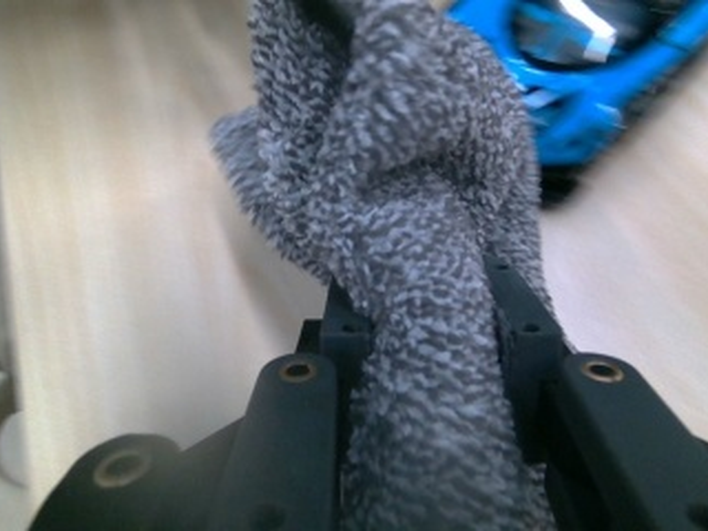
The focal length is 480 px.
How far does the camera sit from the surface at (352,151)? 8.5 cm
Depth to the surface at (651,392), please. 6.2 cm
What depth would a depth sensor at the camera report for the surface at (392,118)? 8.1 cm
